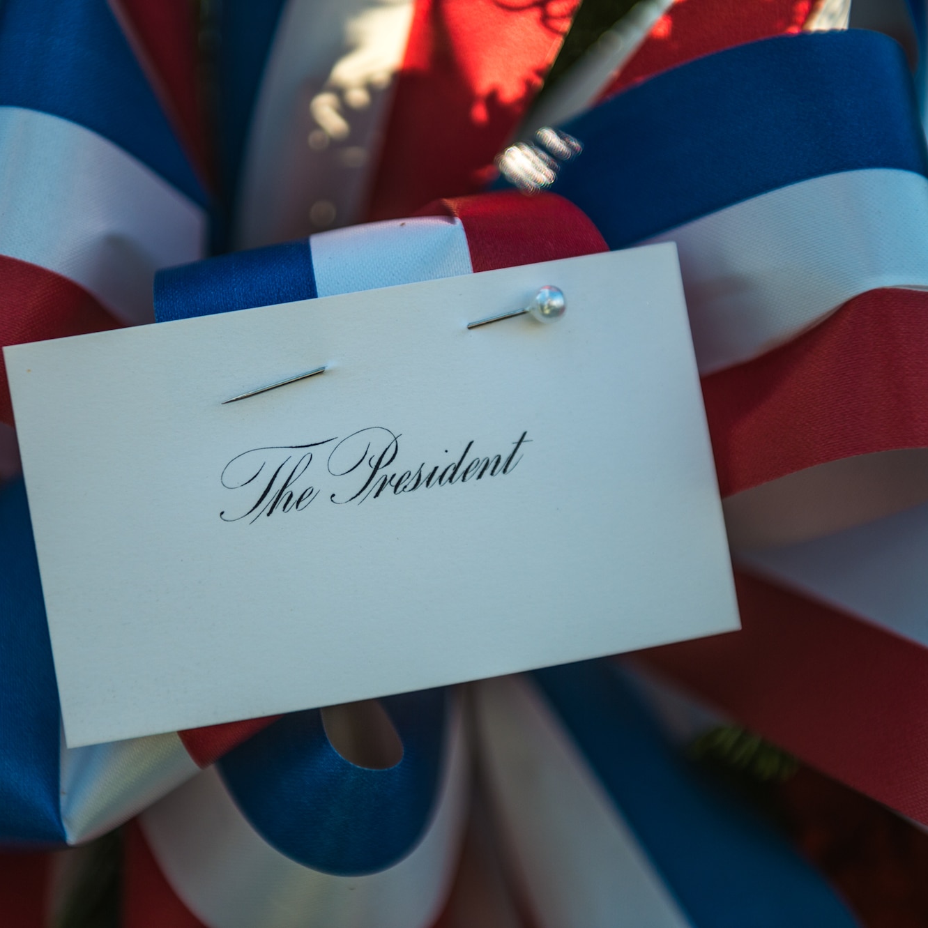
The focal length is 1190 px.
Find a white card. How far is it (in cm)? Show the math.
Position in the image: (330, 528)
Endpoints: (40, 545), (703, 439)
Apparent span = sqrt((703 - 40)^2 + (545 - 439)^2) = 671 px
Physical span ≈ 8.8 cm
Distance = focal length * physical span / apparent span = 1190 * 8.8 / 671 = 15.6 cm
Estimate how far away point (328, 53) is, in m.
0.181
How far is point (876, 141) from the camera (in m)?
0.157
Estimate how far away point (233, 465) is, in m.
0.154
